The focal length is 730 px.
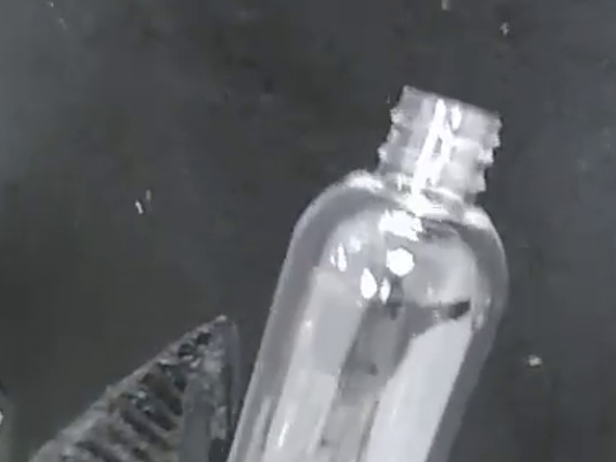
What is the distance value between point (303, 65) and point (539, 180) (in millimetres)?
55

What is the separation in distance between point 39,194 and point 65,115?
0.74 inches

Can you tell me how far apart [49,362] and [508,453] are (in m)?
0.109

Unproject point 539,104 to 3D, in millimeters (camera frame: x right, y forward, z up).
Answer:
(48, 154, 26)

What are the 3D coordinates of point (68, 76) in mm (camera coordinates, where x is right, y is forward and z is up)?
(-51, 158, 33)

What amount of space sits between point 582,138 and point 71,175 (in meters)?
0.110

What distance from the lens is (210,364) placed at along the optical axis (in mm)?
118

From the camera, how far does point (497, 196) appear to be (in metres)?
0.158

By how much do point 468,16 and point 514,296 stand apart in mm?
60

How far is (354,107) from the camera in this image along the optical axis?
156 mm

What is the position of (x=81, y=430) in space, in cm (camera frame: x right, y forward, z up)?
(-3.1, 10.0, -2.7)

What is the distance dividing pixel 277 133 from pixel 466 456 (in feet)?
0.285

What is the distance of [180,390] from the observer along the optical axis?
11.1 cm

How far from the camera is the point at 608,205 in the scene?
0.158 m

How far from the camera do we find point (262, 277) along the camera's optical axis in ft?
0.538

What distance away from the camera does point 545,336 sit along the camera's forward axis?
0.539 feet

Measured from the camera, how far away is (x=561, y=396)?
0.549ft

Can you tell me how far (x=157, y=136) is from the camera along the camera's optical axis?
159mm
